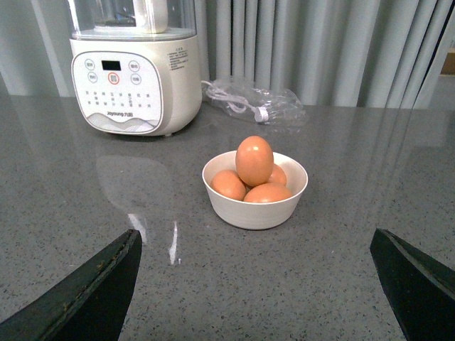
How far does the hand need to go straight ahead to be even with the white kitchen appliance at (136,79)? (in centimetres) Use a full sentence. The white kitchen appliance at (136,79) lies ahead of the gripper tips, along the gripper axis, by 37.3 centimetres.
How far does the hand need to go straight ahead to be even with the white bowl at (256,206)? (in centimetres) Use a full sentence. The white bowl at (256,206) lies ahead of the gripper tips, along the gripper axis, by 14.7 centimetres.
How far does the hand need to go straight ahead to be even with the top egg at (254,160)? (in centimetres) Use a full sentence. The top egg at (254,160) lies ahead of the gripper tips, along the gripper axis, by 19.2 centimetres.
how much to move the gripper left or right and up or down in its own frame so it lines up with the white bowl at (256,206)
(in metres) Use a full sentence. The alignment correction needed for the white bowl at (256,206) in gripper coordinates is 0.019 metres to the right and 0.095 metres down.
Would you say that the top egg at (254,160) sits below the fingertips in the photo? No.
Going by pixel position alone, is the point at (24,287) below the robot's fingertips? Yes.
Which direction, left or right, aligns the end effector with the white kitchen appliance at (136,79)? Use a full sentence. Measured against the claw, the white kitchen appliance at (136,79) lies left.
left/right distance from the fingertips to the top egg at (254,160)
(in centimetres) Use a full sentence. Compared with the fingertips, the top egg at (254,160) sits off to the side by 1.9 centimetres to the right.
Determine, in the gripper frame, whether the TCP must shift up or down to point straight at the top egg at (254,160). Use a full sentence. To aim directly at the top egg at (254,160), the end effector must shift, in its own frame, down.
